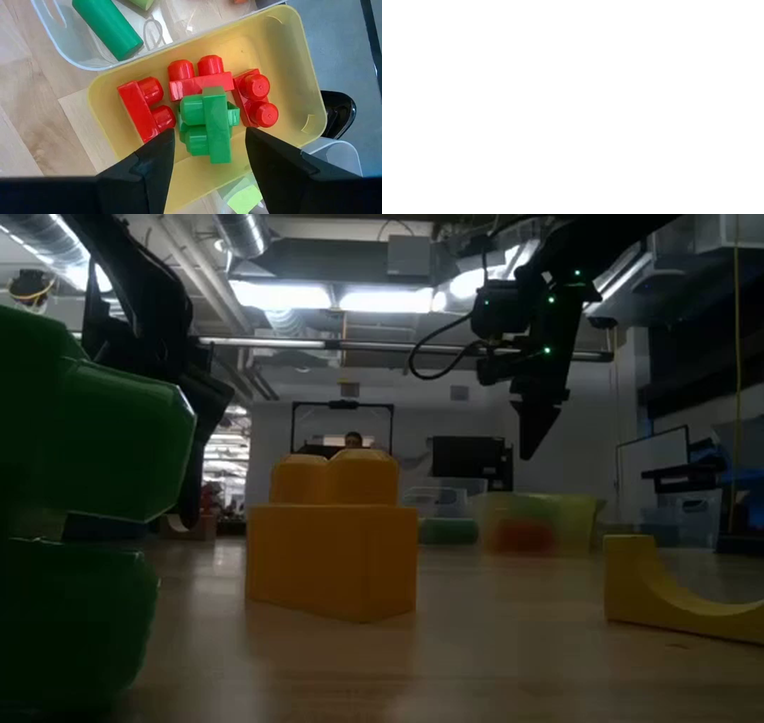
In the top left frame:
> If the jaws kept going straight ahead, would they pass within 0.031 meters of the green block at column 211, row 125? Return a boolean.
True
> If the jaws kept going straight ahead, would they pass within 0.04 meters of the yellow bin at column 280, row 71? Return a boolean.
False
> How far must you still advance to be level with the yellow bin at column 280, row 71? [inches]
4.5
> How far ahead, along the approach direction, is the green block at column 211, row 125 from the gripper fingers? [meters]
0.048
